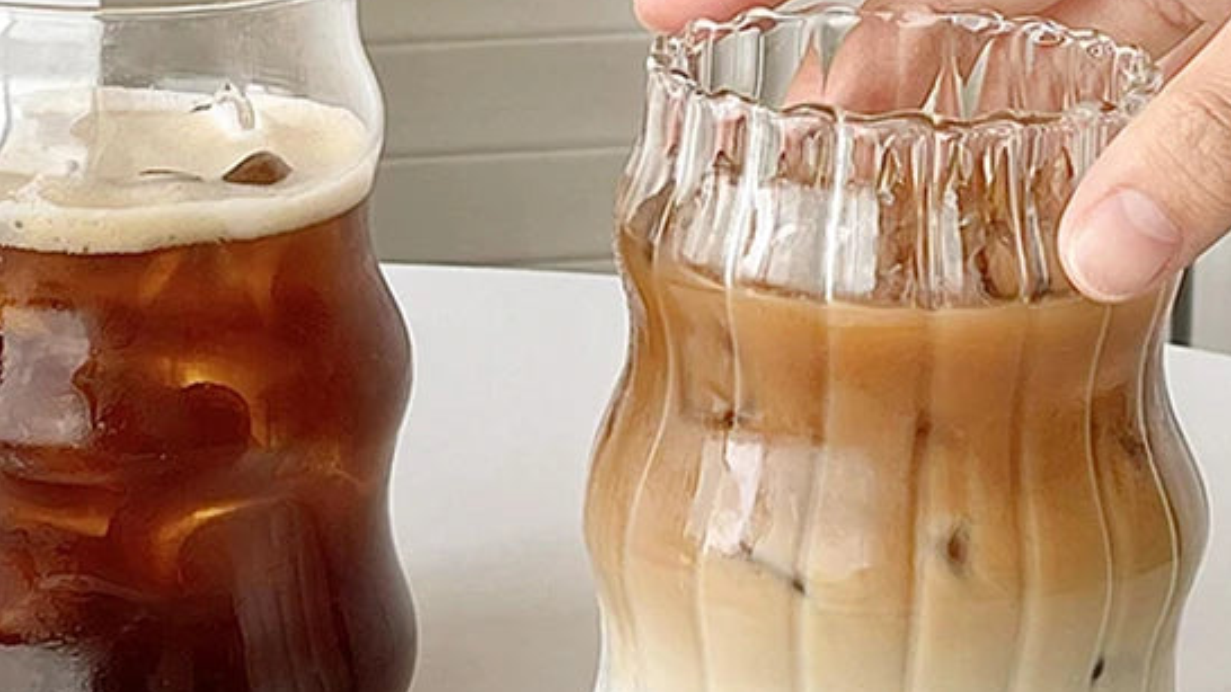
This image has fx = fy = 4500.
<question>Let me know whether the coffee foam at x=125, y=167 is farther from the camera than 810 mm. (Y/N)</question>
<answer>N</answer>
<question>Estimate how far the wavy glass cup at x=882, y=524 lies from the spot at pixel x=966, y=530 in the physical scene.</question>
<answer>about 10 mm</answer>
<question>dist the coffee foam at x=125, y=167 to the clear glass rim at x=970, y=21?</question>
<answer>about 115 mm</answer>
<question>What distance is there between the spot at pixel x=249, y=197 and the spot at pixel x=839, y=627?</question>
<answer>about 105 mm</answer>
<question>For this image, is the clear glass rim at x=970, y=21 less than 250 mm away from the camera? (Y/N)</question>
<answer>N</answer>
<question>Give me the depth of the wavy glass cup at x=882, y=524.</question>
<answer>about 551 mm</answer>
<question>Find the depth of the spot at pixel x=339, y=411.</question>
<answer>about 618 mm</answer>
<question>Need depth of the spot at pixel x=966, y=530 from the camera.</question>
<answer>about 551 mm</answer>
